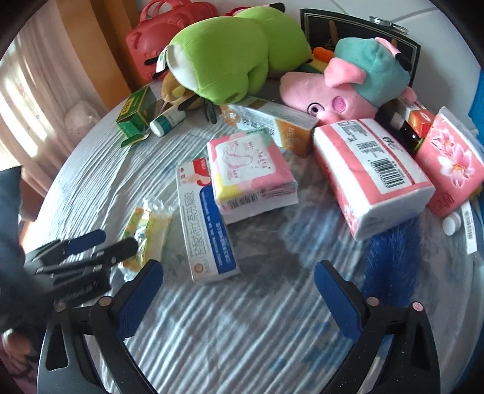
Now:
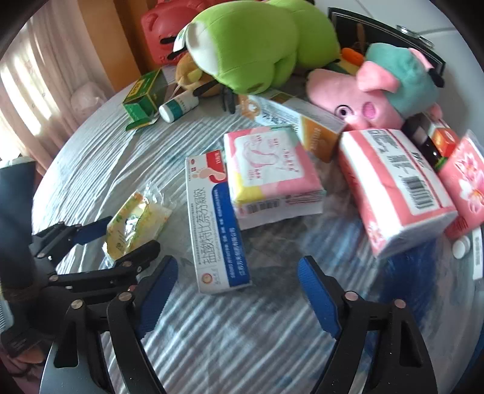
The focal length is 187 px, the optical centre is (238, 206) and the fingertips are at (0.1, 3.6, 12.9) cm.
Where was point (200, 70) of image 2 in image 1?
[182, 86]
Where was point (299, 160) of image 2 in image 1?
[271, 158]
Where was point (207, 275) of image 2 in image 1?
[199, 265]
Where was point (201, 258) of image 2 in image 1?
[193, 251]
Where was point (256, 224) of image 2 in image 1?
[239, 218]
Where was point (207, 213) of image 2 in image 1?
[196, 212]
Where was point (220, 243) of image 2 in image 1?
[208, 236]
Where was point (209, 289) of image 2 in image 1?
[201, 277]
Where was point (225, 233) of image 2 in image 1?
[212, 228]
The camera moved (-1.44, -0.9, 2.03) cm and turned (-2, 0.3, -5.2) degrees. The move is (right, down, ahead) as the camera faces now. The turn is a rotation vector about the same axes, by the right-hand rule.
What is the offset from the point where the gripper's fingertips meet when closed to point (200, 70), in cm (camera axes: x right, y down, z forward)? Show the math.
In image 1: (182, 86)
Lens distortion: too large to triangulate
Depth by eye ≈ 19.3 cm
Right of the camera ≈ -4.9 cm
Down from the camera ≈ -17.8 cm
From the fingertips = (right, down, depth) - fingertips = (-4.9, -17.8, 19.3) - (0.1, 3.6, 12.9) = (-5.0, -21.4, 6.4) cm
If I closed now, would that point be between the fingertips? no
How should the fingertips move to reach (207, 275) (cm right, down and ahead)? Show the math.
In image 1: (199, 265)
Lens distortion: small
Corrected for the turn = (199, 265) rotated by (2, -0.3, 5.2) degrees = (194, 254)
Parallax in y = 254 - 275 = -21 px
Pixels from centre = 254 - 206 = 48 px
Depth = (focal length * move down - pixels from centre * move ahead) / parallax = (187 * (-0.9) - 48 * 2.03) / (-21) = (-168.3 - 97.44) / (-21) = -265.74 / (-21) = 12.7 cm
Right of the camera ≈ -2.2 cm
Down from the camera ≈ 4.9 cm
From the fingertips = (right, down, depth) - fingertips = (-2.2, 4.9, 12.7) - (0.1, 3.6, 12.9) = (-2.3, 1.3, -0.2) cm
If I closed now, would that point be between the fingertips? maybe
